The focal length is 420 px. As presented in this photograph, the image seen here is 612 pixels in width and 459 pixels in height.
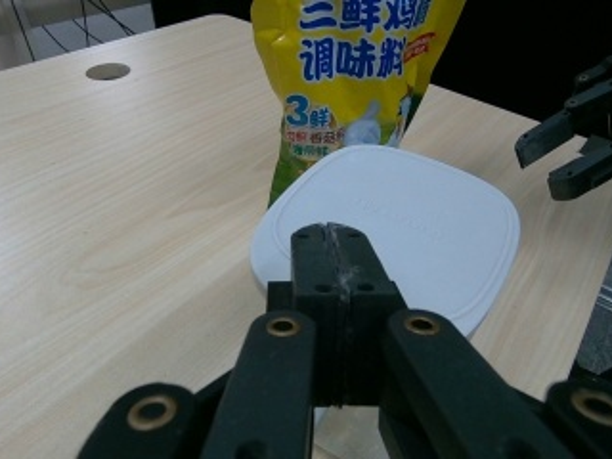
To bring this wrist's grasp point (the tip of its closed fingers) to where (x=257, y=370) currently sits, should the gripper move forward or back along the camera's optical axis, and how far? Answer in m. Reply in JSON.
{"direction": "back", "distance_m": 0.052}

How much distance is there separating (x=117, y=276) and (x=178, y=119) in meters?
0.195

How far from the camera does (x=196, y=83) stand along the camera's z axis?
45.5 cm

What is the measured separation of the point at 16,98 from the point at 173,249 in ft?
0.899

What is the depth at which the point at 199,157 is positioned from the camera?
13.83 inches

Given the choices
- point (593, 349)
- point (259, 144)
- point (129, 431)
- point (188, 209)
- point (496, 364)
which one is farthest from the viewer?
point (593, 349)

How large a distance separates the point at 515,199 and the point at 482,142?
90 millimetres

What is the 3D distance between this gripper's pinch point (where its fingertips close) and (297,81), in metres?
0.142

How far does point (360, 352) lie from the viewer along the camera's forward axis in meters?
0.082

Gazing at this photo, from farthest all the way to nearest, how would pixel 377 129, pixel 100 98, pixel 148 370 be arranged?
pixel 100 98 > pixel 377 129 > pixel 148 370

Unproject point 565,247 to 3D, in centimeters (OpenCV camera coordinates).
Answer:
(19.1, 1.3, 31.1)

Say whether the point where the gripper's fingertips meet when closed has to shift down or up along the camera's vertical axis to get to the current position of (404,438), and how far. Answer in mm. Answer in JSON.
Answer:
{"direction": "down", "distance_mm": 28}

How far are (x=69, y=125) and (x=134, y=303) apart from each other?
8.78 inches

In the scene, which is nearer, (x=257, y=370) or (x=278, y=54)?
(x=257, y=370)

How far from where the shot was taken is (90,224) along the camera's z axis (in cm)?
28.2

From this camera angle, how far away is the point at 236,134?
1.258ft

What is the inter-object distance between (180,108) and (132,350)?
0.269 metres

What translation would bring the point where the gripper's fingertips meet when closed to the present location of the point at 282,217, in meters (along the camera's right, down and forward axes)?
(-0.014, -0.012, 0.031)

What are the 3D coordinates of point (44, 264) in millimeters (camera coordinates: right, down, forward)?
(-163, 22, 253)

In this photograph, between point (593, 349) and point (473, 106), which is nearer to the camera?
point (473, 106)

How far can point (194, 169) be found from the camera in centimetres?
33.9

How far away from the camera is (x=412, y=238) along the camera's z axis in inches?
5.16

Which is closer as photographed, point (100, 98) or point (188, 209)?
point (188, 209)

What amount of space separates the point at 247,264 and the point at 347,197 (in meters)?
0.136

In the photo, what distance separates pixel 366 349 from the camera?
8.2 cm

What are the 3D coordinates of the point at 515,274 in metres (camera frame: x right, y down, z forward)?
(0.142, 0.031, 0.286)

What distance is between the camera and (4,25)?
1.146 meters
